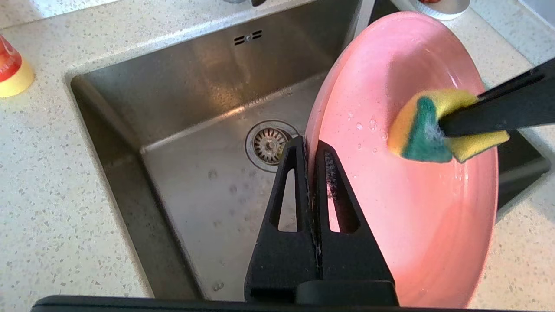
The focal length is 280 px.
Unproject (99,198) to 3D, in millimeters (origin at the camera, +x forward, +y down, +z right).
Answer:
(275, 38, -177)

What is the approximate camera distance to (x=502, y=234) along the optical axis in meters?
0.330

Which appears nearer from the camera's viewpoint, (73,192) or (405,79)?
(405,79)

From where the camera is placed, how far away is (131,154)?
48.5 cm

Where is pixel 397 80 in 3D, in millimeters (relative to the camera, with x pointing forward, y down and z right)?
(194, -55, 82)

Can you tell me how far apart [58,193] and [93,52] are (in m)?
0.186

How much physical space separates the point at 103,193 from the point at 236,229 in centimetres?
26.7

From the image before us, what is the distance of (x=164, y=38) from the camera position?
379 millimetres

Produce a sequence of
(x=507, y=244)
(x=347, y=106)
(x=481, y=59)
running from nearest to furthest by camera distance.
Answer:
(x=347, y=106), (x=507, y=244), (x=481, y=59)

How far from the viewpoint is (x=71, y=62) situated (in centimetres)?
33.8

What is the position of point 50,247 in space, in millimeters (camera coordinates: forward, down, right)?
(252, 79, -207)

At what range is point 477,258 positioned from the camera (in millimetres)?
206

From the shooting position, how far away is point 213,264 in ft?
1.571

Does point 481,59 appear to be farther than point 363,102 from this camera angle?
Yes

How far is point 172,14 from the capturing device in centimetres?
39.3

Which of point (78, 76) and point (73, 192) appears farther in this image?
point (78, 76)

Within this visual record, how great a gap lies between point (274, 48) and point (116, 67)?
0.257 meters

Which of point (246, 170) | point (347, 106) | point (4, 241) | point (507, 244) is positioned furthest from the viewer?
point (246, 170)

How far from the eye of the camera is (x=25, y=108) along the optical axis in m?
0.305

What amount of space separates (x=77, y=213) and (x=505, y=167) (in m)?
0.569

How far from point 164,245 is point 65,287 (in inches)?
6.31

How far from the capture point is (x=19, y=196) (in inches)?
10.50

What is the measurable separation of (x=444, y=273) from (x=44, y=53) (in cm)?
47.7
